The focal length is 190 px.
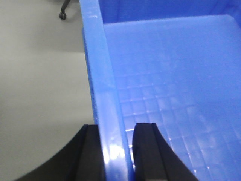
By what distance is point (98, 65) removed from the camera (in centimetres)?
14.4

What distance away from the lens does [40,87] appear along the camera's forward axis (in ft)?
4.293

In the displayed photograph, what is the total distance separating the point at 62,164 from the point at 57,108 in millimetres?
1245

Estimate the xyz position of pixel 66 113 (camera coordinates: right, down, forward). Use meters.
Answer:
(-0.326, 0.209, 1.249)

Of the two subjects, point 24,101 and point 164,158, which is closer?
point 164,158

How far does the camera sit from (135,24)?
0.353 m

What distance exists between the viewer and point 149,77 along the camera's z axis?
0.994 feet

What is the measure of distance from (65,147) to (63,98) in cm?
125.9

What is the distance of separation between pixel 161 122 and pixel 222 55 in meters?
0.184

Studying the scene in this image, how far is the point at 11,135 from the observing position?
1.147 m

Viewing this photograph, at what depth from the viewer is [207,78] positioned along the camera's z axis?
0.315m

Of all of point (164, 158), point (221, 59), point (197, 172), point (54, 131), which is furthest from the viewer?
point (54, 131)

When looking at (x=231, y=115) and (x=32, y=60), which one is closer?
(x=231, y=115)

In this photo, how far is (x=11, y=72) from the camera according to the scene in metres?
1.339

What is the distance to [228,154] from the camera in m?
0.271

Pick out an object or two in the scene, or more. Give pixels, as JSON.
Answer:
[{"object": "chair wheel", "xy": [63, 15]}]

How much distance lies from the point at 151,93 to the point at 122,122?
172 mm

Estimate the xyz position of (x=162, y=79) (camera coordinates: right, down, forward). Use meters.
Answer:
(0.077, -0.004, 0.302)
